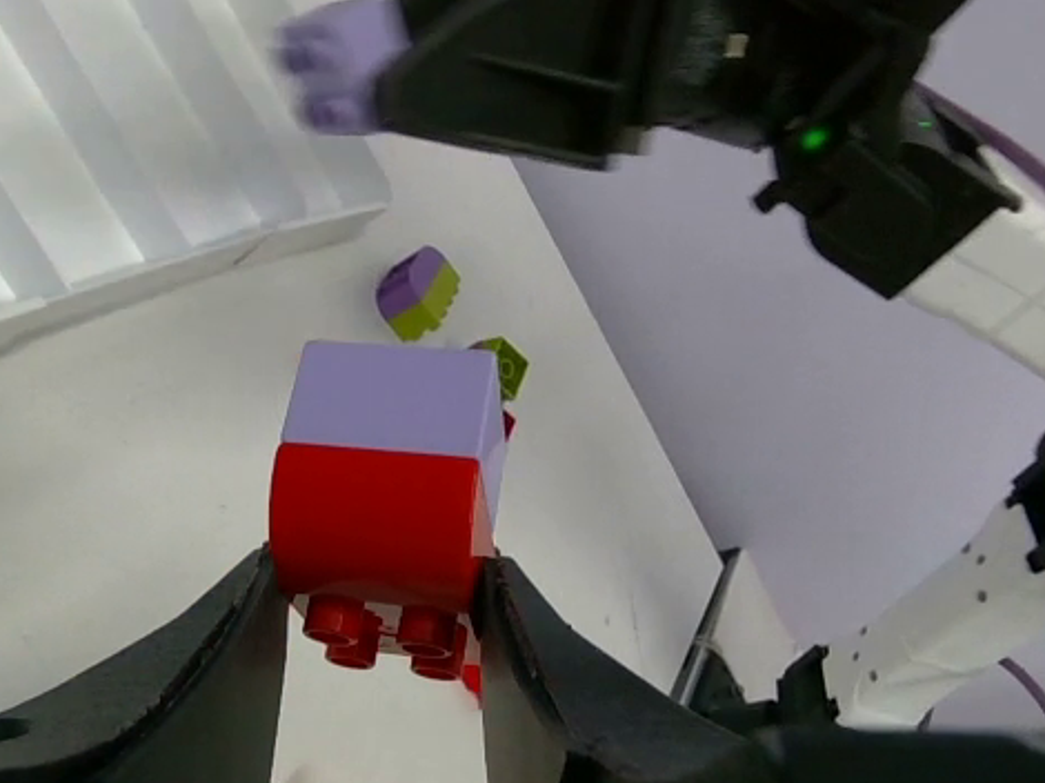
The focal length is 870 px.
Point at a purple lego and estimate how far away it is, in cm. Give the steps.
Pixel: (343, 43)
Edges: (343, 1), (343, 132)
Size in pixels = 132 - 1 = 131 px
Actual size ~ 3.6 cm
Distance from the camera = focal length * actual size / size in pixels = 870 * 3.6 / 131 = 23.9 cm
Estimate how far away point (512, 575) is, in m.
0.130
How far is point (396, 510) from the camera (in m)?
0.130
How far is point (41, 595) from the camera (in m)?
0.343
